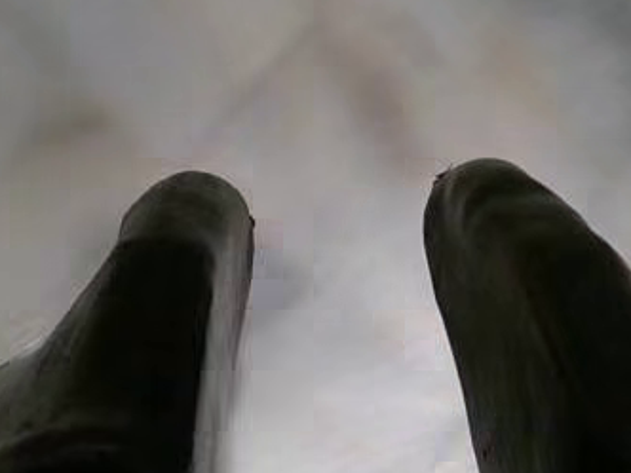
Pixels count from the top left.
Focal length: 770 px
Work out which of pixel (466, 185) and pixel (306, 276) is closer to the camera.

pixel (466, 185)

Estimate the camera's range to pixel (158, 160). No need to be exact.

65 centimetres

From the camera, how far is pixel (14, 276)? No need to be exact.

64 centimetres

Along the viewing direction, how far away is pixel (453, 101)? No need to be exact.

69 centimetres

